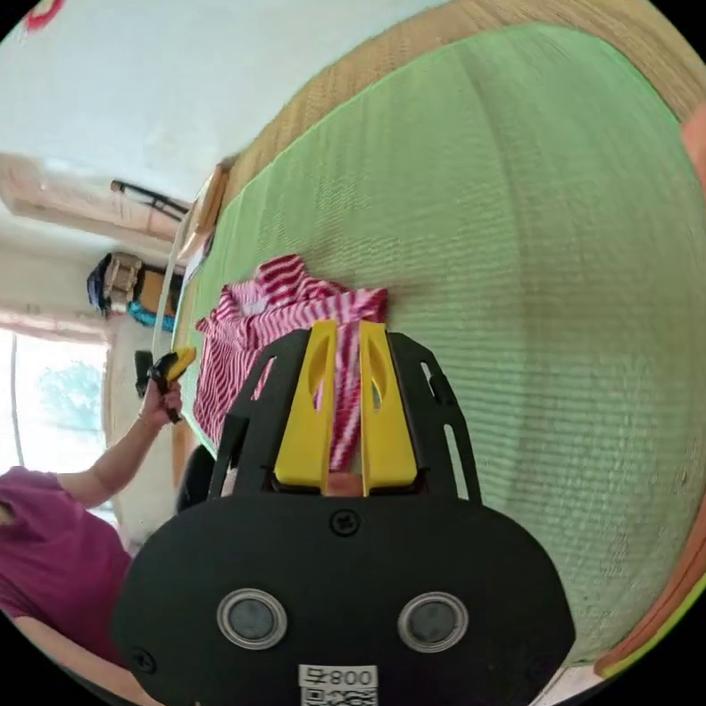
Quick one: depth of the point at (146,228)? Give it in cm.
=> 145
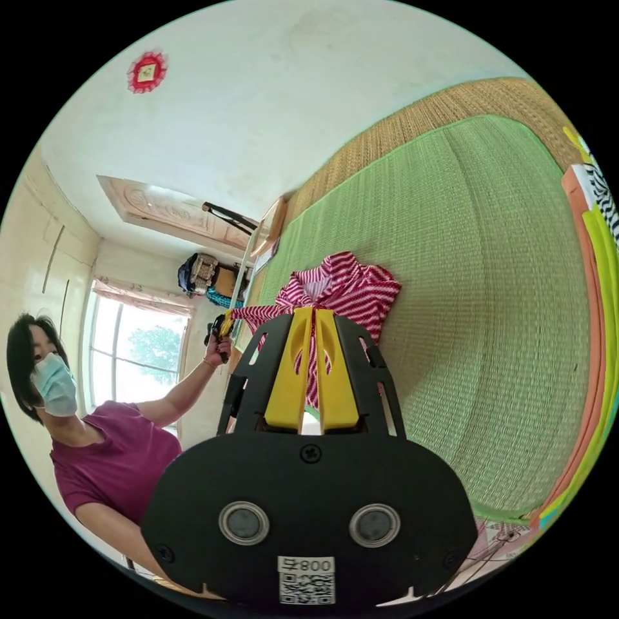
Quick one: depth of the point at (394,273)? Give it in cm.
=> 32
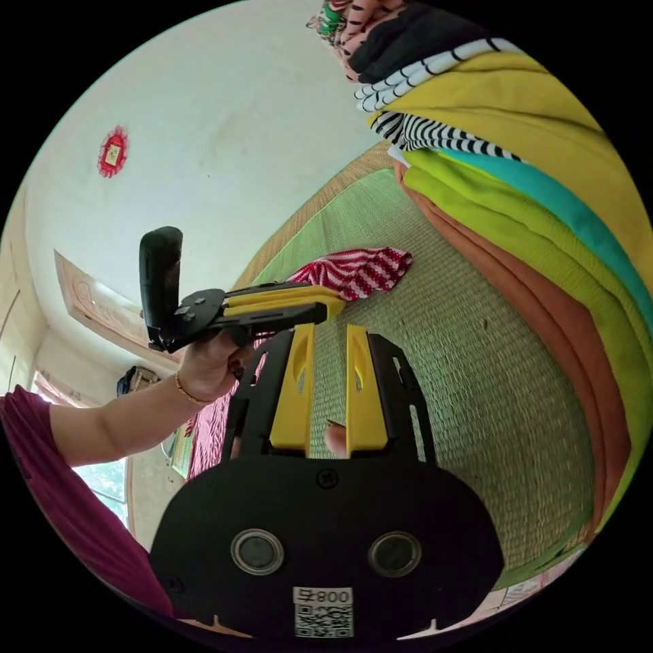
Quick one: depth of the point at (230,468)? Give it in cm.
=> 4
